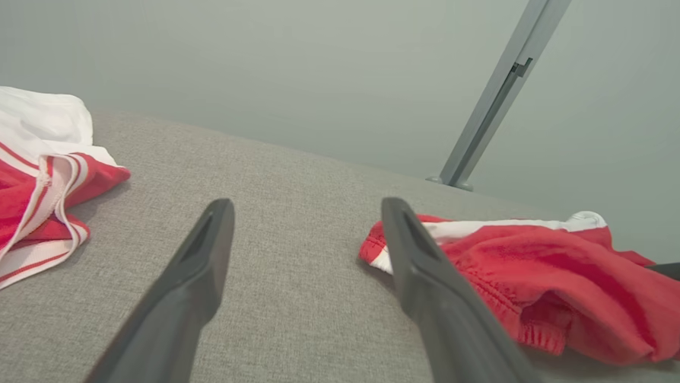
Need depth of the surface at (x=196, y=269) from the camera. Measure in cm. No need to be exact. 8cm
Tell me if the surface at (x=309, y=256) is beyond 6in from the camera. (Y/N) Y
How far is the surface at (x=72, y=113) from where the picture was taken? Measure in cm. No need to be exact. 30cm
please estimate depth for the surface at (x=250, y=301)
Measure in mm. 223mm
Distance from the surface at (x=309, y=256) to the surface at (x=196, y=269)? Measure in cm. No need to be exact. 19cm
